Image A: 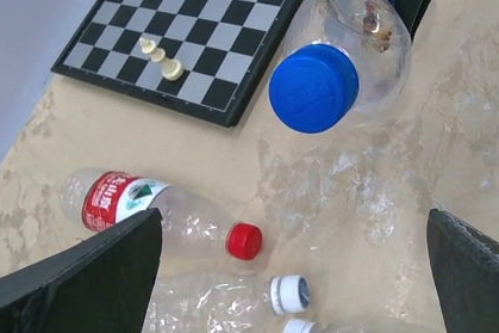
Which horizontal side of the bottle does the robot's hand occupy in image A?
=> right
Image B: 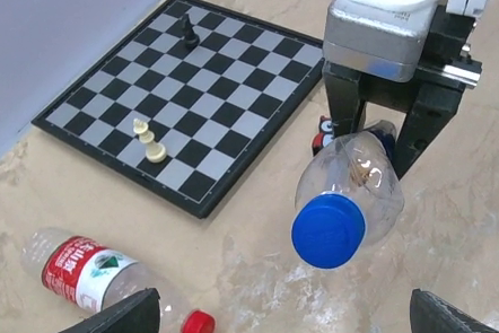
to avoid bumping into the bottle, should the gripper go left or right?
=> left
